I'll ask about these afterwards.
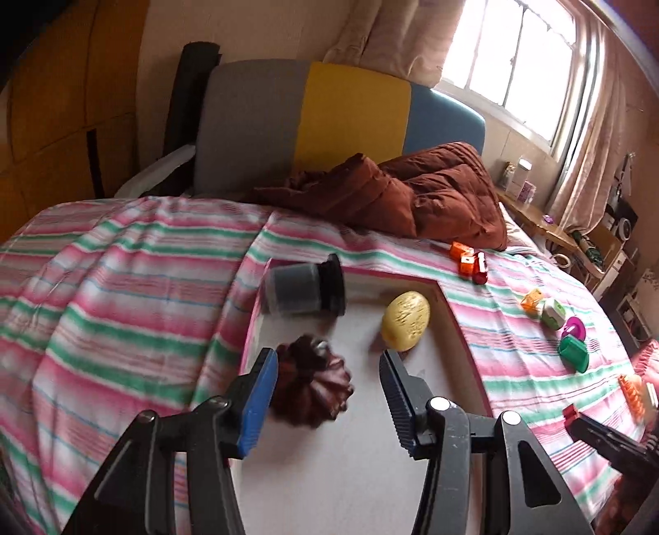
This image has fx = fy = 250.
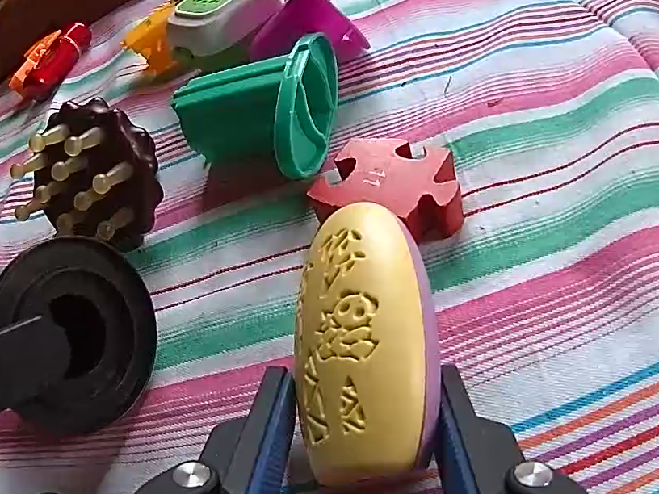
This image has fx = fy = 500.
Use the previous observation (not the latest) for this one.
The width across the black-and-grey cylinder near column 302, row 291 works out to 4.6 cm.
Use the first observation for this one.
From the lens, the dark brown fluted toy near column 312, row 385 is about 15.3 cm away.
